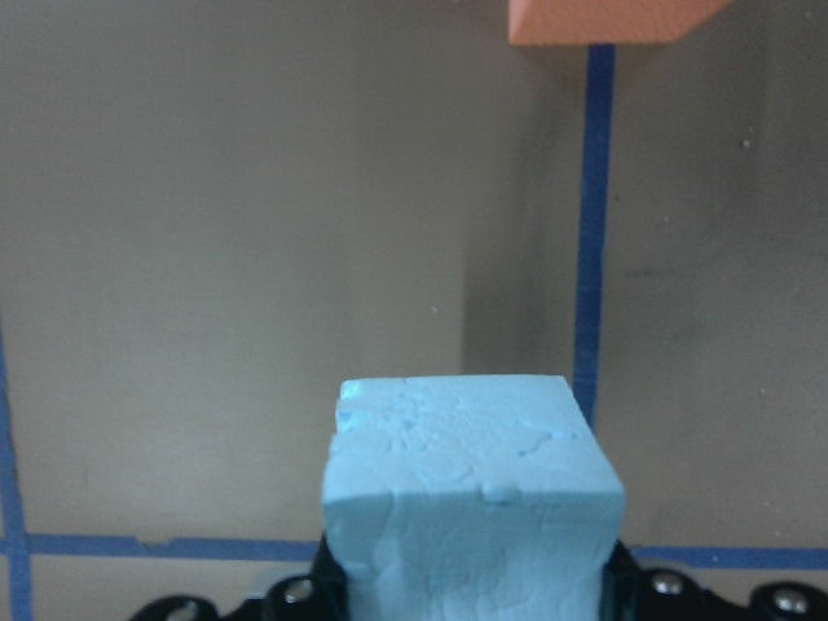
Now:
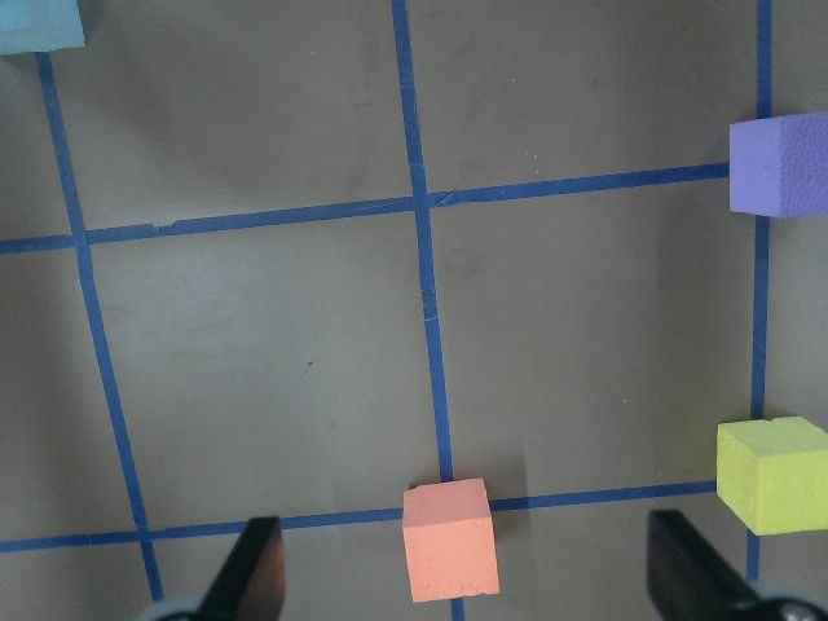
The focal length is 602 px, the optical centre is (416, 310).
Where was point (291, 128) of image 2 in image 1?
hidden
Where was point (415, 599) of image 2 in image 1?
out of view
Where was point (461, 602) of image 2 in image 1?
out of view
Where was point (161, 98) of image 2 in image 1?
[172, 348]
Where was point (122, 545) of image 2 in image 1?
out of view
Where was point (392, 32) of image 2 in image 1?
[574, 294]
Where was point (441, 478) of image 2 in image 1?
out of view
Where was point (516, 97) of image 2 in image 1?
[762, 417]
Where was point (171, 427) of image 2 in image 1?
out of view
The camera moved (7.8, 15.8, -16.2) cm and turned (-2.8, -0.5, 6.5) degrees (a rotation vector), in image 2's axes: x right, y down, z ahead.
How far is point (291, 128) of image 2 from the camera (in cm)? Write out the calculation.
In image 1: hidden, so can't triangulate
Estimated depth ≈ 41.1 cm
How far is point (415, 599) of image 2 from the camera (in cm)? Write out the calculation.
In image 1: out of view, so can't triangulate
Estimated depth ≈ 42.0 cm
